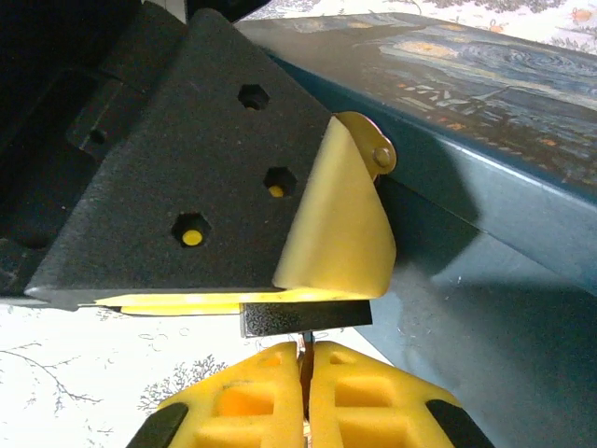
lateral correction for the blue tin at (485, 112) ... right
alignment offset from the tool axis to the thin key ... left 0.0 cm, up 0.9 cm
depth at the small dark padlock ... 8.4 cm
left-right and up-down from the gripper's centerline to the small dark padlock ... right 0.1 cm, up 1.6 cm
